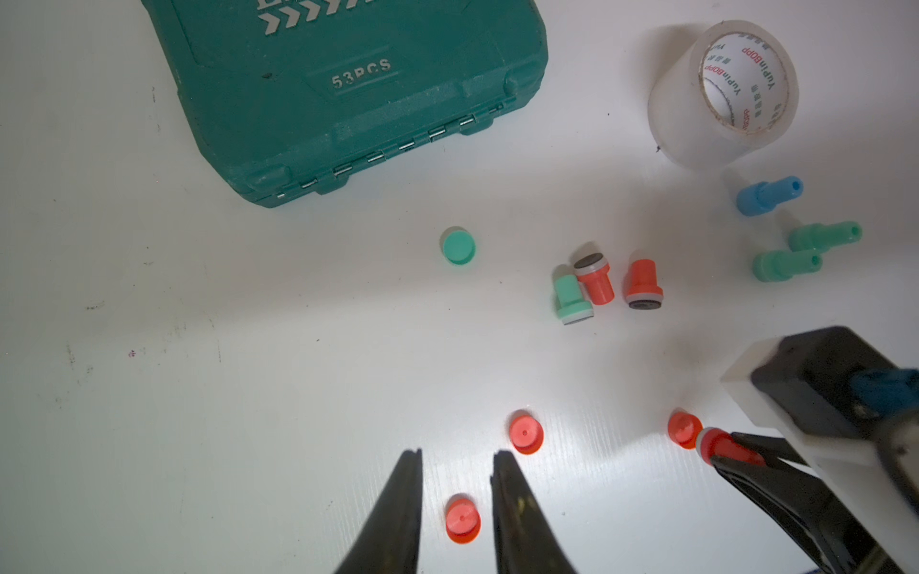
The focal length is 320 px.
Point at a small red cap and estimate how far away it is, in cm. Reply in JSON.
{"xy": [524, 427], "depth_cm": 25.3}
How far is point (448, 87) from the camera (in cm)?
21.4
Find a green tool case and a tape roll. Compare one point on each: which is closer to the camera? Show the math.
Green tool case: at (320, 86), depth: about 20.5 cm
Tape roll: at (700, 106), depth: about 24.6 cm
Depths: 20.5 < 24.6
Answer: green tool case
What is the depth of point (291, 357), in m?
0.240
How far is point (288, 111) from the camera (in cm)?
20.1
